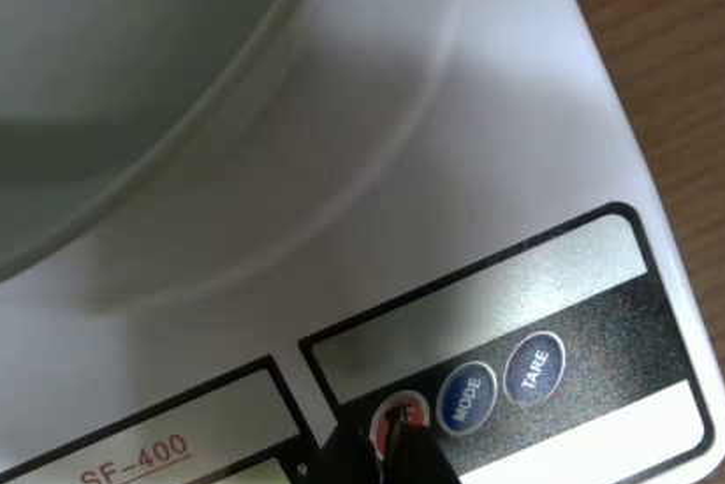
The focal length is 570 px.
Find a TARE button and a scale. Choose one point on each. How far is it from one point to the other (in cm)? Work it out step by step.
TARE button: at (534, 366), depth ≈ 11.1 cm
Scale: at (409, 250), depth ≈ 10.7 cm
Offset in the image plane ≈ 3.3 cm
Depth offset = 11.1 - 10.7 = 0.4 cm
Total distance = √(offset in the image plane² + depth offset²) = √(3.3² + 0.4²) = 3.3 cm
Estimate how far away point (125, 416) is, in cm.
10.9
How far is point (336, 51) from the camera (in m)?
0.10
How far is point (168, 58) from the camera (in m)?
0.10
